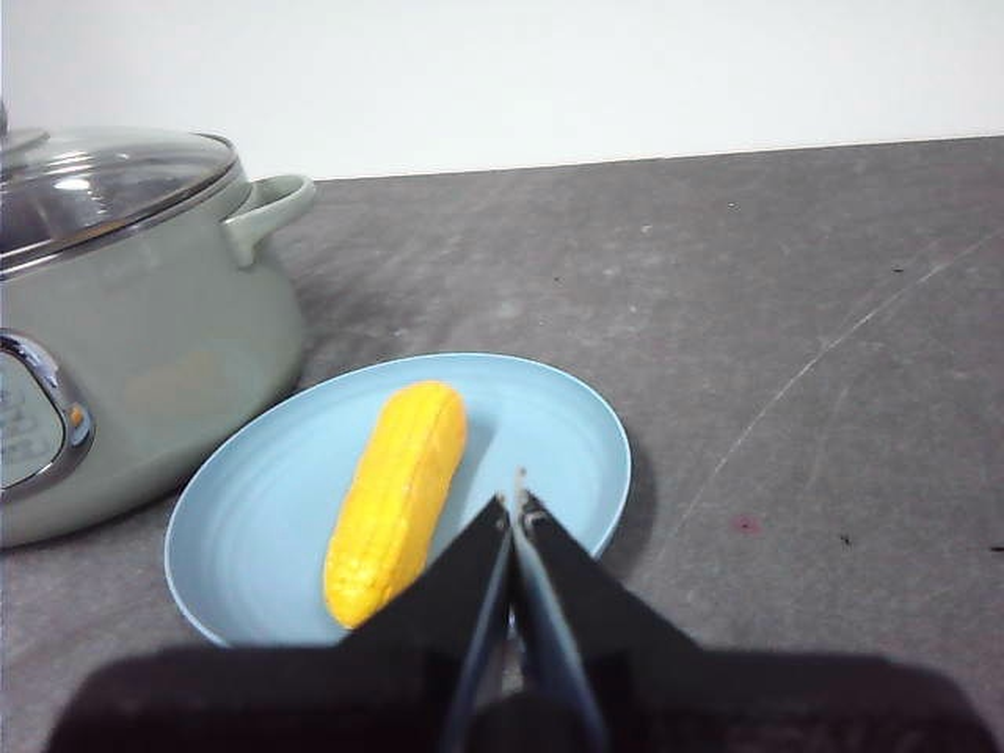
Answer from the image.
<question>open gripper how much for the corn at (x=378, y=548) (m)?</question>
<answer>0.038 m</answer>
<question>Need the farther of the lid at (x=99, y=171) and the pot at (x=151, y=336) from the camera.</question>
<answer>the lid</answer>
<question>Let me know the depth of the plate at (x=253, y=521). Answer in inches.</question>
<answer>13.0 in</answer>
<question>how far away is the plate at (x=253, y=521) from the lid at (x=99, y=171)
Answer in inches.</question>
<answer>10.4 in</answer>
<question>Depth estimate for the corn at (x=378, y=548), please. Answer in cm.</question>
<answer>26.4 cm</answer>
